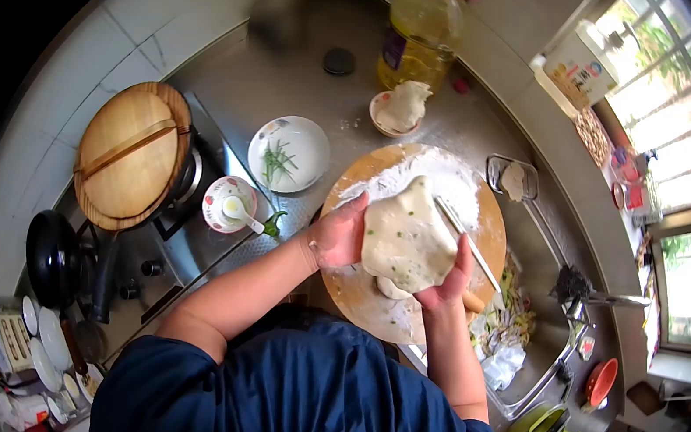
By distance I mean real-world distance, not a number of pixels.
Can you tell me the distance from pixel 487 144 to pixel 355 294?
0.492 metres

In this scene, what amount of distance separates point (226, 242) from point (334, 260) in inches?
11.98

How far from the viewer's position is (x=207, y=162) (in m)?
0.567

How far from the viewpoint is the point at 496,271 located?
1.641 ft

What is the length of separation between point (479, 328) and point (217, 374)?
0.787 m

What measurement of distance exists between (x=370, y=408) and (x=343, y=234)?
225 mm

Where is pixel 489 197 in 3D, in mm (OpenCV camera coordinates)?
(311, -40, 524)

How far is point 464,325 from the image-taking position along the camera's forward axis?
0.346m

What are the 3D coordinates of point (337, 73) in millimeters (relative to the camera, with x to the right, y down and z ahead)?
(-16, -365, 624)

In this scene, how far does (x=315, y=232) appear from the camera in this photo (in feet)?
1.164

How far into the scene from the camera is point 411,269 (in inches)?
13.88

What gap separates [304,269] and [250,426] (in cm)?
24.3

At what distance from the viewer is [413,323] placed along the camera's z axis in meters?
0.475

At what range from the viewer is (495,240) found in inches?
20.08

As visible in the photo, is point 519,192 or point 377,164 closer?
point 377,164

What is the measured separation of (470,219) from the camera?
0.514 m

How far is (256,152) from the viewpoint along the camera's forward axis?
21.55 inches

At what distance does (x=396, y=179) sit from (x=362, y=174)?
67 millimetres

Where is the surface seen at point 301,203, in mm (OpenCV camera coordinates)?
(-95, -28, 582)

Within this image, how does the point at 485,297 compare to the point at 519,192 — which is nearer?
the point at 485,297
